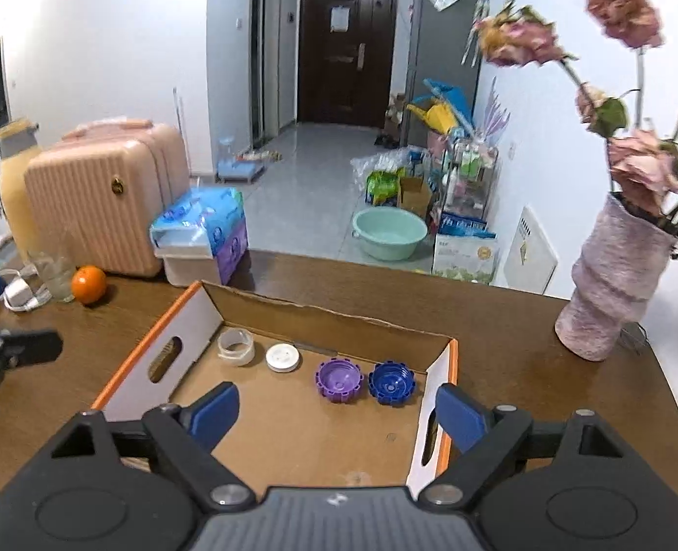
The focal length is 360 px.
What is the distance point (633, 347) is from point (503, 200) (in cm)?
132.1

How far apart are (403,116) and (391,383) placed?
2.893 metres

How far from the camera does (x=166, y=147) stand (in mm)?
503

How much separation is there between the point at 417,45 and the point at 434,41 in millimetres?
136

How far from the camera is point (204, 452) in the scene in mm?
67

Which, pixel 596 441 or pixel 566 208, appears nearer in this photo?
pixel 596 441

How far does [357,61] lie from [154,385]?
15.098 ft

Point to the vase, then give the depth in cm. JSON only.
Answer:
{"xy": [616, 282], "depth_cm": 37.7}

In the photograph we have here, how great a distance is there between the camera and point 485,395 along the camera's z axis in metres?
0.415

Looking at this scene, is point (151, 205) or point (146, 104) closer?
point (151, 205)

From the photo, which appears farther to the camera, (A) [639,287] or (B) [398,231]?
(B) [398,231]

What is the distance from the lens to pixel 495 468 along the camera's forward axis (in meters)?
0.061

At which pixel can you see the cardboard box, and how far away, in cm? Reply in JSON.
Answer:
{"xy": [333, 324], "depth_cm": 43.8}

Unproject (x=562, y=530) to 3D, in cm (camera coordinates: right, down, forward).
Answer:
(3.5, 3.9, 3.8)

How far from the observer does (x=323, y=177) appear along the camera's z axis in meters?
3.034

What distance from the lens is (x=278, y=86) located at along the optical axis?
12.333ft

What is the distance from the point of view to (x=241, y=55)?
108.93 inches

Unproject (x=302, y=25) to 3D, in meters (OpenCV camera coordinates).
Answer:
(-0.459, -3.163, 3.778)

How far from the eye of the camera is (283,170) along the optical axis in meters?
3.142
